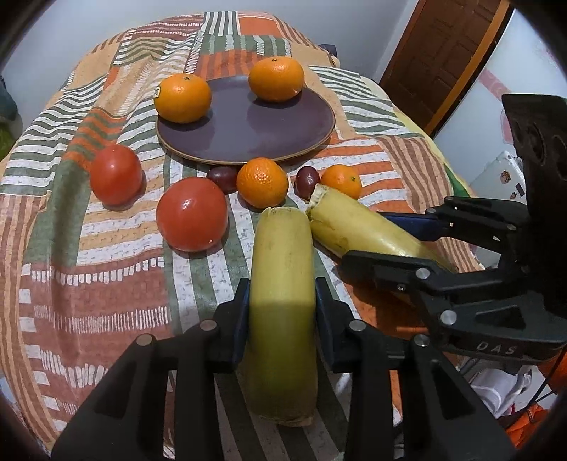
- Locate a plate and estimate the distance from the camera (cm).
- (245,142), 19.3 centimetres
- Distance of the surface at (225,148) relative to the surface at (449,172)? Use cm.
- about 34.0 centimetres
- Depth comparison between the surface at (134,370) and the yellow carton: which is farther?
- no yellow carton in this image
